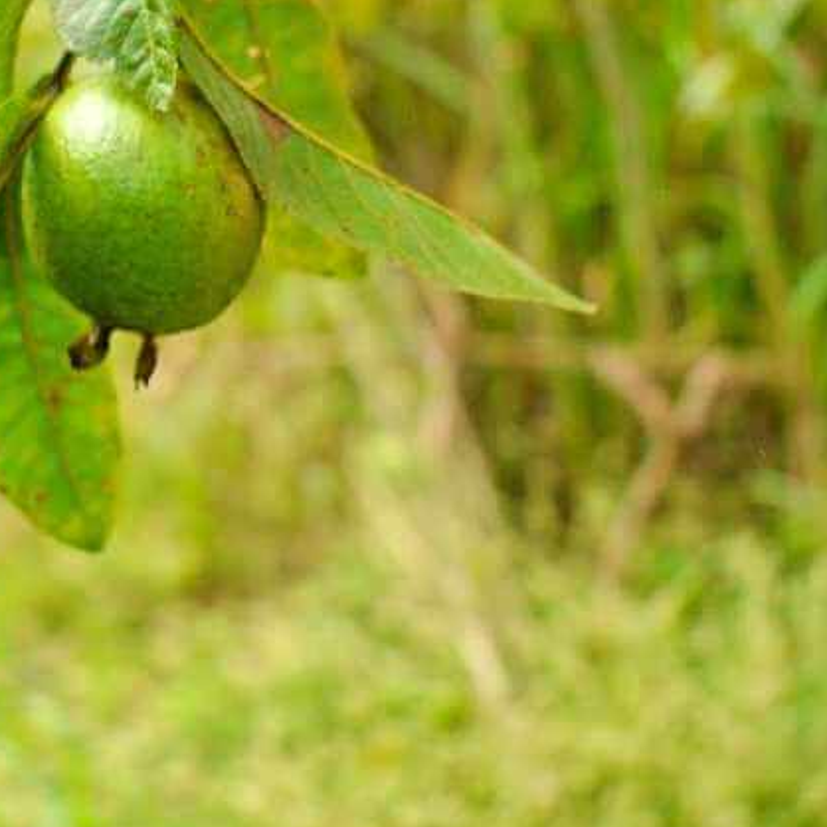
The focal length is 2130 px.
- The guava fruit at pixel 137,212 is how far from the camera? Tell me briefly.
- Looks like 37.4 cm.
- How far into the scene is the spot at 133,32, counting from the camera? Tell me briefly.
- Close to 36.4 cm.
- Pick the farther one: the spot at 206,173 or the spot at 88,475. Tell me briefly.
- The spot at 88,475 is deeper.
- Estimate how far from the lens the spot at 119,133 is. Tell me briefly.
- About 37.8 cm from the camera.
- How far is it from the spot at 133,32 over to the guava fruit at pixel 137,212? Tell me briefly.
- Straight line: 3.2 cm.
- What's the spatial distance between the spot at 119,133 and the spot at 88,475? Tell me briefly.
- Estimated: 10.2 cm.
